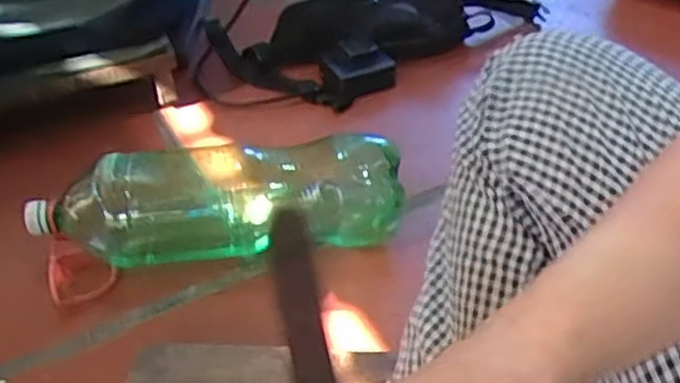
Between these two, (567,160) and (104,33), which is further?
(104,33)

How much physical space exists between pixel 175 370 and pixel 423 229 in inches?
10.63

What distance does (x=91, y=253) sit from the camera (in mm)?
683

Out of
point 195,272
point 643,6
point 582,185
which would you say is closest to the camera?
point 582,185

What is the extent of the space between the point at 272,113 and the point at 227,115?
0.053 meters

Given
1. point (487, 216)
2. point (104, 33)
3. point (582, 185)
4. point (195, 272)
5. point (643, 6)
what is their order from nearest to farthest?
point (582, 185) < point (487, 216) < point (195, 272) < point (104, 33) < point (643, 6)

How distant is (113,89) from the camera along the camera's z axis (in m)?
0.840

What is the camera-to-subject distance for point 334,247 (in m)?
0.694

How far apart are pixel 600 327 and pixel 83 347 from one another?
465mm

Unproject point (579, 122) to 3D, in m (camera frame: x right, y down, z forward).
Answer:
(0.141, -0.041, 0.442)

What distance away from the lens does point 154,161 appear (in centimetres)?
65.6

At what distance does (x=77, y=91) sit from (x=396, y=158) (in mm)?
373

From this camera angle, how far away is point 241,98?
0.876 metres

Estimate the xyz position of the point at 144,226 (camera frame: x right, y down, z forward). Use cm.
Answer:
(-17.9, 3.2, 68.6)

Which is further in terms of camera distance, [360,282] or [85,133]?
[85,133]

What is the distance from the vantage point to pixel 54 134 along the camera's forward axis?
0.840 metres

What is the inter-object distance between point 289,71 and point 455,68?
22.5 centimetres

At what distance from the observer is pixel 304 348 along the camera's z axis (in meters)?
0.254

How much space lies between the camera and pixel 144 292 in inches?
26.70

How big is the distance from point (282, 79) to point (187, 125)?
0.450ft

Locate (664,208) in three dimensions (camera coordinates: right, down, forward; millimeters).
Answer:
(128, 7, 296)

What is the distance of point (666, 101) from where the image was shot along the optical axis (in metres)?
0.445

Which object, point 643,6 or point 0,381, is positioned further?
point 643,6
